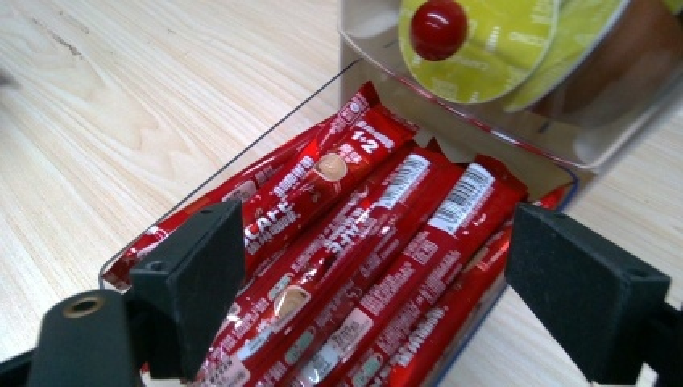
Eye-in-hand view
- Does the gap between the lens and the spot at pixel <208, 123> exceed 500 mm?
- No.
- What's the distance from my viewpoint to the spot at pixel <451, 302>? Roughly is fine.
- 122 mm.
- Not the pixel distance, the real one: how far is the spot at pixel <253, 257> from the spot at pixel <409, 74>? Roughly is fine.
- 95 mm.
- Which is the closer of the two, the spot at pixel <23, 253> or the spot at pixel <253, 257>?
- The spot at pixel <253, 257>.
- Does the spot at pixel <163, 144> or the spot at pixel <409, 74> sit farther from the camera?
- The spot at pixel <163, 144>.
